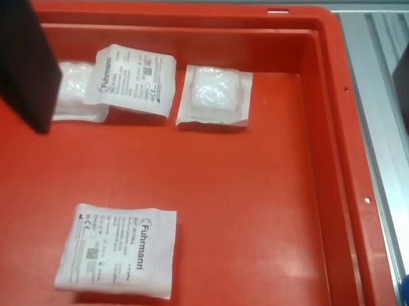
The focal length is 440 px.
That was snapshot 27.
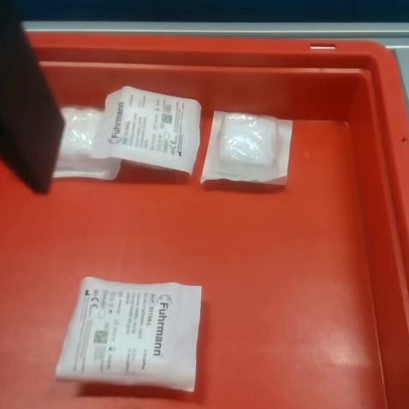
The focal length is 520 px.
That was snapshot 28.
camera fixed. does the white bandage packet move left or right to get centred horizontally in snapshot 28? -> Right
